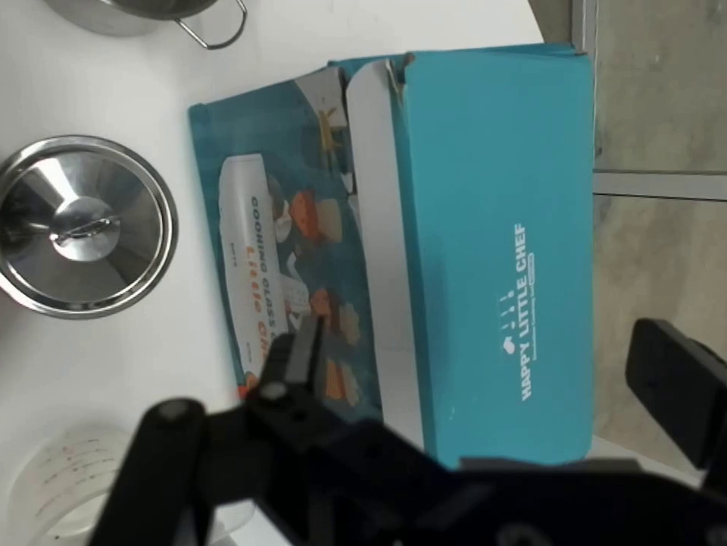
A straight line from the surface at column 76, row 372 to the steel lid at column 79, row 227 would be 7.9 cm long.
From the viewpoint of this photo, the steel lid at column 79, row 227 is 29.9 cm away.
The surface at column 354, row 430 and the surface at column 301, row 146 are 16.1 cm apart.
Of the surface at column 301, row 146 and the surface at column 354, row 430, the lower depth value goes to the surface at column 354, row 430.
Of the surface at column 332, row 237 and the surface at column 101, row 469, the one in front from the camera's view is the surface at column 332, row 237.
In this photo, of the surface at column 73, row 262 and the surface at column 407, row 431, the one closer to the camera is the surface at column 407, row 431.
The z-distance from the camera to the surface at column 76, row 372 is 30.7 cm.
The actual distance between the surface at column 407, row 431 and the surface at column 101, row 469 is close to 15.3 cm.
